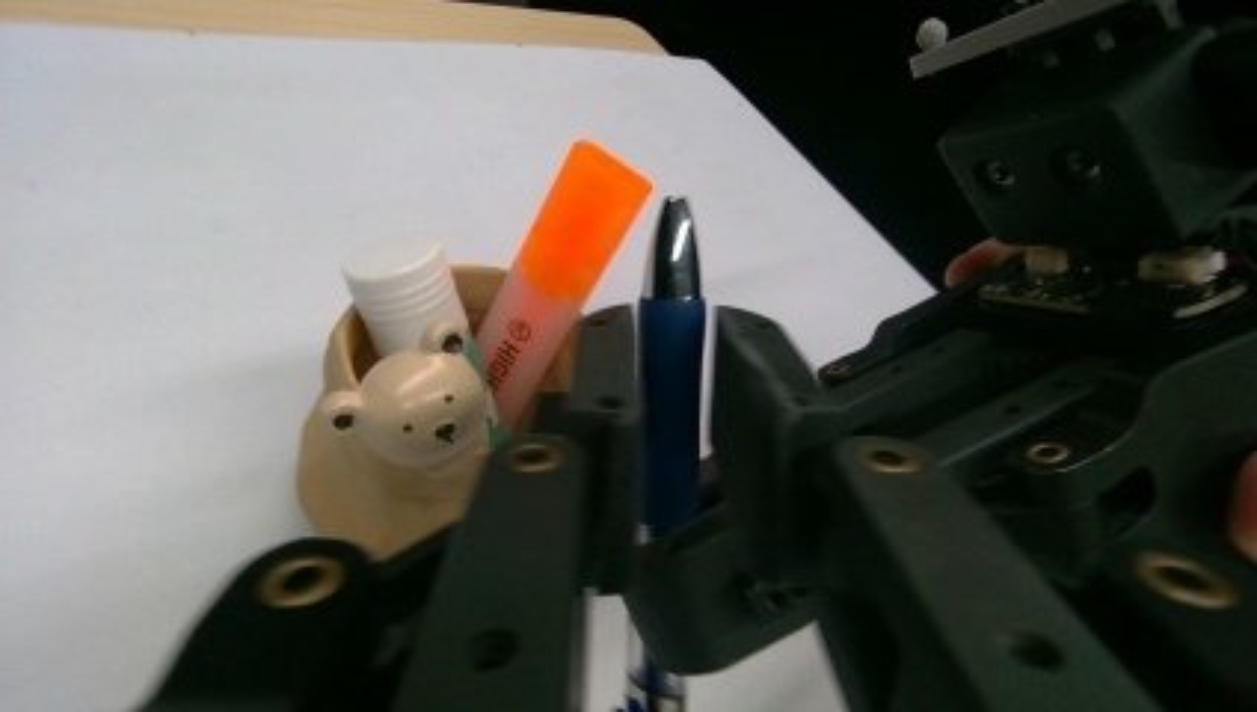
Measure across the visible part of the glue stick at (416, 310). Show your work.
True span ≈ 2.4 cm
Edges: (368, 327), (458, 297)
Span in the image = √((458 − 368)² + (327 − 297)²) = 95 px
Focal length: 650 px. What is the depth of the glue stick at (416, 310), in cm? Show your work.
Depth = focal length × true span ÷ span in the image = 650 × 2.4 ÷ 95 = 16.4 cm
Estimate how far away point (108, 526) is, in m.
0.186
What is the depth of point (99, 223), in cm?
24.4
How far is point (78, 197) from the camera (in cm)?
24.8
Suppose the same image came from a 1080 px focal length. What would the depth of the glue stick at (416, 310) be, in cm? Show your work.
Depth = focal length × true span ÷ span in the image = 1080 × 2.4 ÷ 95 = 27.3 cm
